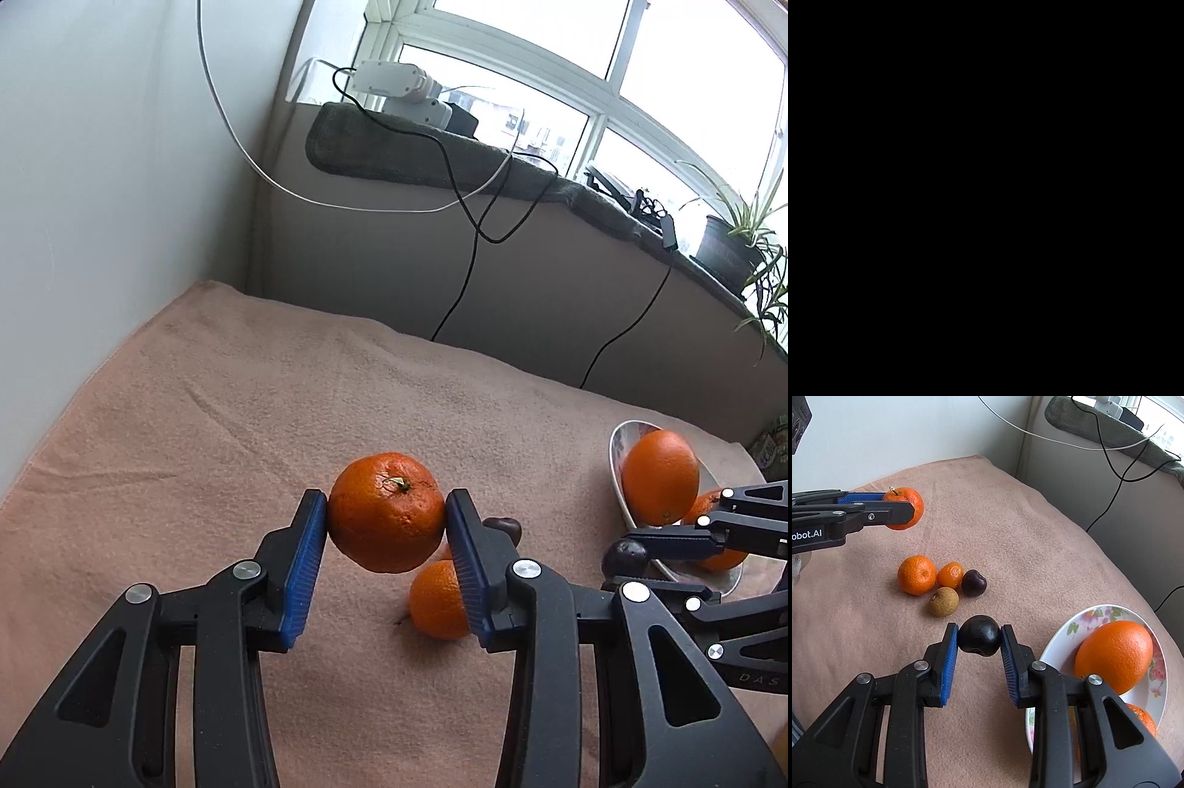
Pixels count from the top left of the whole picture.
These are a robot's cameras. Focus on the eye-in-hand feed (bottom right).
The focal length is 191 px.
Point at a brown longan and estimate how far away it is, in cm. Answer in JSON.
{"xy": [944, 601], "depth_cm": 15.6}
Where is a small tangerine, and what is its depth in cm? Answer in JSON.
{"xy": [950, 575], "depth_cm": 17.5}
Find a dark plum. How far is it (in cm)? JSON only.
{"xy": [980, 635], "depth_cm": 10.6}
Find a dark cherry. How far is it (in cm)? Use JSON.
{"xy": [973, 583], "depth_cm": 17.3}
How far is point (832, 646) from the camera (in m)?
0.135
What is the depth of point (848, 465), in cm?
20.9
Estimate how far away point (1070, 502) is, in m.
0.366
